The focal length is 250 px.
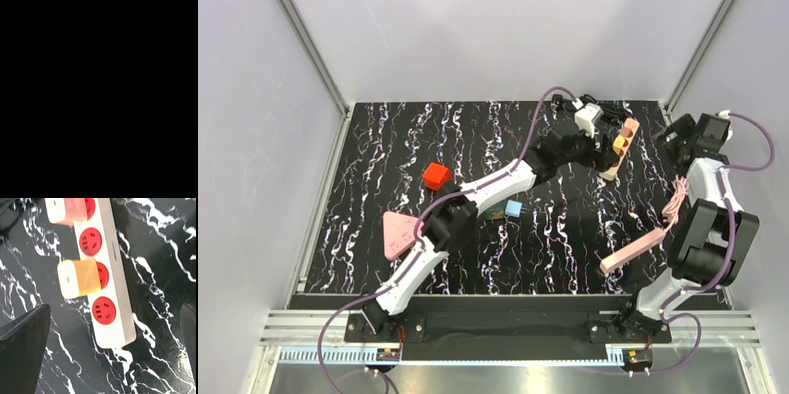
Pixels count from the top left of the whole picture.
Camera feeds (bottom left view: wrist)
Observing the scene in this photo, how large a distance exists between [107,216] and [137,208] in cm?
4.0

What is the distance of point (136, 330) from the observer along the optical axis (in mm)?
325

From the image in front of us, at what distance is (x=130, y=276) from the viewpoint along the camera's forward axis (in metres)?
0.318

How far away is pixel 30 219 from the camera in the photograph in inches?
16.58

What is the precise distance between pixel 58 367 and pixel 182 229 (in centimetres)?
29.7

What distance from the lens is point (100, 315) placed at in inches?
12.55

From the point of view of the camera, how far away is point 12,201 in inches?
16.55

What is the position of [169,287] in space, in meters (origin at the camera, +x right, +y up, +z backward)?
(0.086, 0.010, -0.288)

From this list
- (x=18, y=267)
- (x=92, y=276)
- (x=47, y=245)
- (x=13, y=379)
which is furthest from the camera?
(x=18, y=267)

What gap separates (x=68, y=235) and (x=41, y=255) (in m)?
0.071

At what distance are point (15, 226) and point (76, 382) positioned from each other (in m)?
0.291

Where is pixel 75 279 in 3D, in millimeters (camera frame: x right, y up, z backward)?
(-25, 19, -278)

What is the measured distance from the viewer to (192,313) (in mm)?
126

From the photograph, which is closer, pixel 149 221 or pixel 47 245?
pixel 149 221

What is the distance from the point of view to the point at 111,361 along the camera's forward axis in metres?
0.357

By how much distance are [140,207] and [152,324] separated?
0.484 feet

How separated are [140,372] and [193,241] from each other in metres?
0.181

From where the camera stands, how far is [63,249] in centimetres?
38.4

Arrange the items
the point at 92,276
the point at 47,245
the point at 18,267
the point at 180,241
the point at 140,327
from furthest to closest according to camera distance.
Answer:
the point at 18,267
the point at 47,245
the point at 140,327
the point at 92,276
the point at 180,241

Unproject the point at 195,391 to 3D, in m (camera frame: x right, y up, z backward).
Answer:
(0.114, -0.112, -0.287)

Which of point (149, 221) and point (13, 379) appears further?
point (149, 221)

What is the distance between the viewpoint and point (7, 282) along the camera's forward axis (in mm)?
483

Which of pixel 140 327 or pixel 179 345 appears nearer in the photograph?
pixel 179 345
